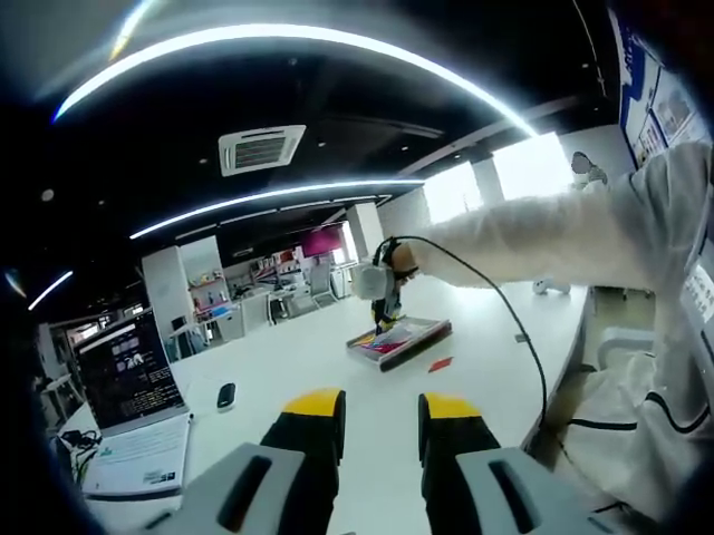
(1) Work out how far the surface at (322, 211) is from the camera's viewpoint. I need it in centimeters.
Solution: ~491.5 centimeters
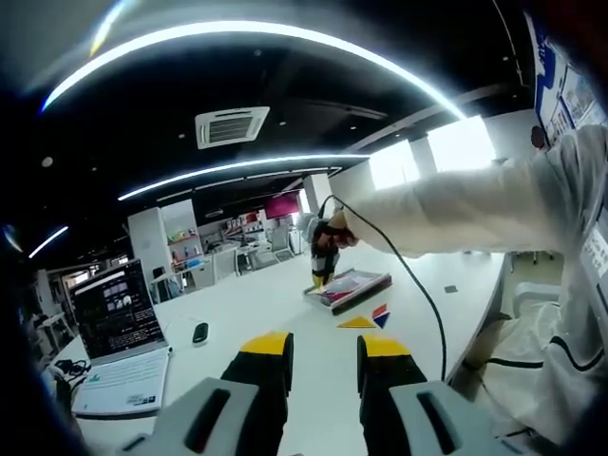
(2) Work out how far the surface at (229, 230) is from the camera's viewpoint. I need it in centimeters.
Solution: ~462.6 centimeters
